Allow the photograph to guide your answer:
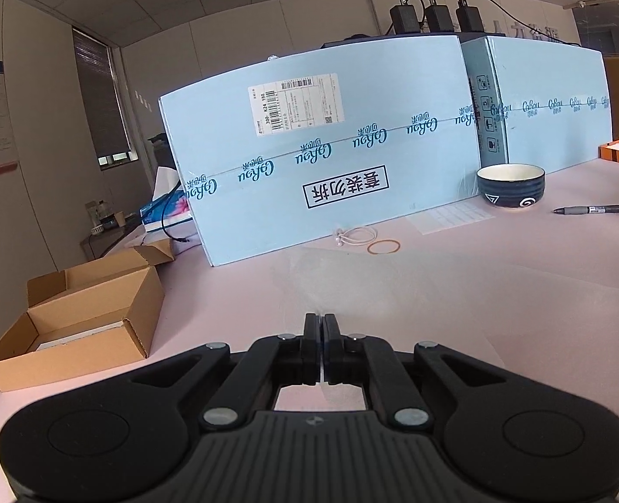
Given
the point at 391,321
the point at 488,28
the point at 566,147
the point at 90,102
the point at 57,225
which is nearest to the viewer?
the point at 391,321

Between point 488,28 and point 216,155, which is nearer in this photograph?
point 216,155

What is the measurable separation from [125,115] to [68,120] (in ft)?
4.98

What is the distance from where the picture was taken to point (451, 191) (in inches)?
19.78

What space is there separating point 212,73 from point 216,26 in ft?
2.17

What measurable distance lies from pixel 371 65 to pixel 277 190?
237 mm

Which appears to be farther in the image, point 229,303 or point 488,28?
point 488,28

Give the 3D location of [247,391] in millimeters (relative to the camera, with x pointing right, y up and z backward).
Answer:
(-14, -33, -70)

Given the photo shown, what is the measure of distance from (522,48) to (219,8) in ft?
13.47

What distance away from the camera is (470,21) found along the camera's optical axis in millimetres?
501

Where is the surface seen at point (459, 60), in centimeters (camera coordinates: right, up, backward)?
(23.9, 30.5, -41.7)

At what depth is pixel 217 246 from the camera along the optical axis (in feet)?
1.62

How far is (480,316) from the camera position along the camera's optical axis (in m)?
0.25

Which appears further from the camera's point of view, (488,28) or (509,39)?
(488,28)

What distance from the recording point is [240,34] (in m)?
3.41

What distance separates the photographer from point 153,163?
3728 mm

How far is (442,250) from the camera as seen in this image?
37.5 cm

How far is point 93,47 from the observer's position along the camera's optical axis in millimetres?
2553

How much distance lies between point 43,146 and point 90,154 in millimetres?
760

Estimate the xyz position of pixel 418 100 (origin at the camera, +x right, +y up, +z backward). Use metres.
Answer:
(0.167, 0.230, -0.442)

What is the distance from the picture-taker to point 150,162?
372.2cm

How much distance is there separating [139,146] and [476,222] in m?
4.20

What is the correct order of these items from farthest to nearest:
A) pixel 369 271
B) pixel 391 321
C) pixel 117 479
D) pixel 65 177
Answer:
pixel 65 177 > pixel 369 271 > pixel 391 321 > pixel 117 479
